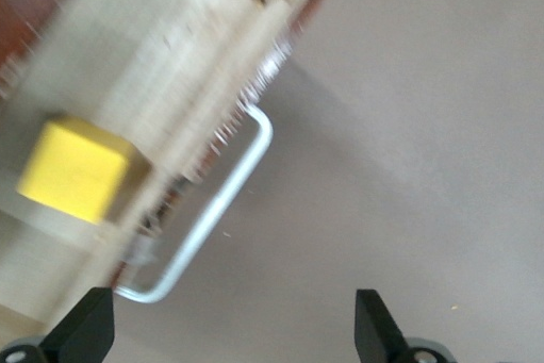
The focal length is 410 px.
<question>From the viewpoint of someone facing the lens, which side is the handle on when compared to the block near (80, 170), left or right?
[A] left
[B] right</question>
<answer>A</answer>
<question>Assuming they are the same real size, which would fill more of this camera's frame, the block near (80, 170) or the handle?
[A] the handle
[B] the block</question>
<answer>B</answer>
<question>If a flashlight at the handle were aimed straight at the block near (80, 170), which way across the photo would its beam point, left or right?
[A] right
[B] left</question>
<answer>B</answer>
